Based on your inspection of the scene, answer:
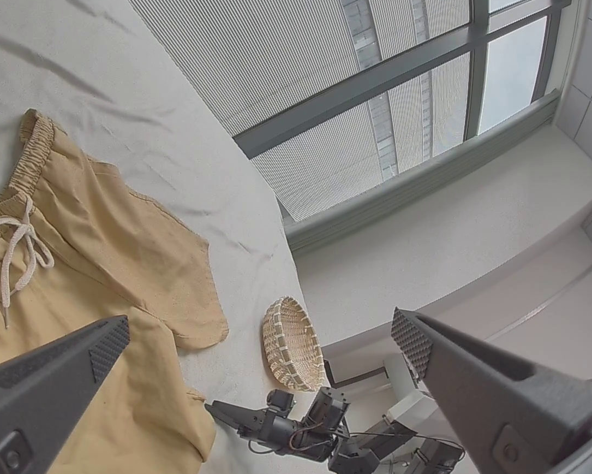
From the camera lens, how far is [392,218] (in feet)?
7.462

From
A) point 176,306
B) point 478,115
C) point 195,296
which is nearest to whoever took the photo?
point 176,306

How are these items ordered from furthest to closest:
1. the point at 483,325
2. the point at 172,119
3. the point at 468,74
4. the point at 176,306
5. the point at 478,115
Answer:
1. the point at 483,325
2. the point at 478,115
3. the point at 468,74
4. the point at 172,119
5. the point at 176,306

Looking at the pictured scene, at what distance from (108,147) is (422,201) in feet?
7.507

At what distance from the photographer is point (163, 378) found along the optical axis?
1.057ft

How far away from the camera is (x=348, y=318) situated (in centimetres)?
211.0

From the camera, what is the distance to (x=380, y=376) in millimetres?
2429

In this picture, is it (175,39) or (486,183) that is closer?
(175,39)

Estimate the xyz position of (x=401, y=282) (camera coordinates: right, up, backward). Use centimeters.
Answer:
(77.5, -34.4, -208.6)

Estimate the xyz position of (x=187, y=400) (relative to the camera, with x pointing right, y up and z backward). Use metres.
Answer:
(-0.129, -0.214, -0.329)

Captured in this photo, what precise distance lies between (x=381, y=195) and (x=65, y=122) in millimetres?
1991

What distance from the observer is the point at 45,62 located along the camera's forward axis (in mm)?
280

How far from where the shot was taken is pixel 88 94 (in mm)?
375

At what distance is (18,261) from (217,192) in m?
0.668

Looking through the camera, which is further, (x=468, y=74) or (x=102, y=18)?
(x=468, y=74)

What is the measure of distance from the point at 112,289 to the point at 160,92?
631mm

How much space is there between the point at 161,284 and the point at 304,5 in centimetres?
127.5

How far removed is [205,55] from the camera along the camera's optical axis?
3.499 feet

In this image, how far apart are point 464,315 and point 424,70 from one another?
215.9 centimetres

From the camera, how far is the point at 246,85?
1.268 metres

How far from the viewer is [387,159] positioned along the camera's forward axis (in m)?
1.971

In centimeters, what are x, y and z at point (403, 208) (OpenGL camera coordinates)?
(88.0, 20.7, -227.1)

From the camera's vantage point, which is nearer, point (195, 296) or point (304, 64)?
point (195, 296)
